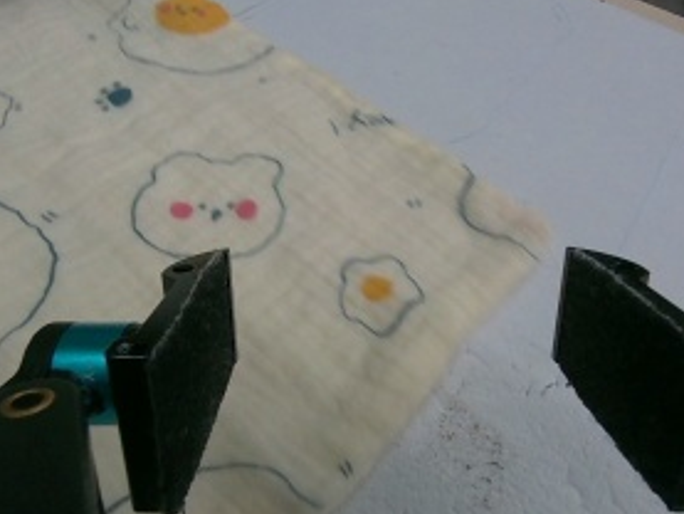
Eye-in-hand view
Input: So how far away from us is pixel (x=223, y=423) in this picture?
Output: 0.142 metres.
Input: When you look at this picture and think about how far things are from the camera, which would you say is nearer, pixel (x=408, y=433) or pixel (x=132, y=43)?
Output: Pixel (x=408, y=433).
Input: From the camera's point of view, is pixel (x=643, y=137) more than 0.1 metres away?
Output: Yep.
